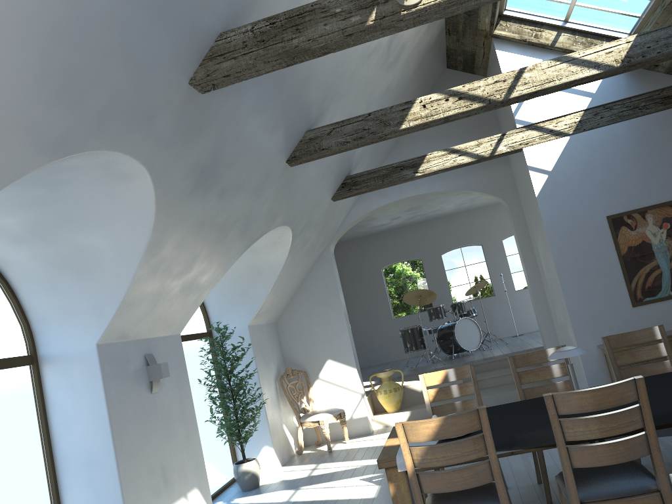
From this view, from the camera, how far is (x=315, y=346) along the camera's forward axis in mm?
8386

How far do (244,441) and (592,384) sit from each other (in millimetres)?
3934

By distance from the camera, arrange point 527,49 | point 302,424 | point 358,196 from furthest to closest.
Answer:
1. point 358,196
2. point 302,424
3. point 527,49

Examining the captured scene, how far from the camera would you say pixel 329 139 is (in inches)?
205

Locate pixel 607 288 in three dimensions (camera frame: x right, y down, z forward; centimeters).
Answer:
(302, 41, 648)

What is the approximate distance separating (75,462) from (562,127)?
5.95 m

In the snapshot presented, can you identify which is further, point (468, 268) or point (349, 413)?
point (468, 268)

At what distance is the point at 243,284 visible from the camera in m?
7.30

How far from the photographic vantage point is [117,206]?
3799 mm

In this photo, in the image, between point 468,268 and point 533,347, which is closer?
point 533,347

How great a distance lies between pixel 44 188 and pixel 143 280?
1.05 m

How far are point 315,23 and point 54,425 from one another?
11.1ft

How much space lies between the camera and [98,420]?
4.21 metres

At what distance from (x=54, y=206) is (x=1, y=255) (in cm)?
73

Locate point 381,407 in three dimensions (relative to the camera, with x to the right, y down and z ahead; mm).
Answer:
(692, 2366, 8834)

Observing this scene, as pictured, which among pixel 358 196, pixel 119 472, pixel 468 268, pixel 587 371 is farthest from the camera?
pixel 468 268

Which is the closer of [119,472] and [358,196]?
[119,472]

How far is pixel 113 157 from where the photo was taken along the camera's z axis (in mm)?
3250

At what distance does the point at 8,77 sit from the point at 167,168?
1.40 metres

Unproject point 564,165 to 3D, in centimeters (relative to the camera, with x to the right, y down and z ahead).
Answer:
(262, -99, 668)

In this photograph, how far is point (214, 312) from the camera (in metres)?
7.46

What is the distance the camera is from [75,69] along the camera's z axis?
260cm

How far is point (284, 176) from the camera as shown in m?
5.46
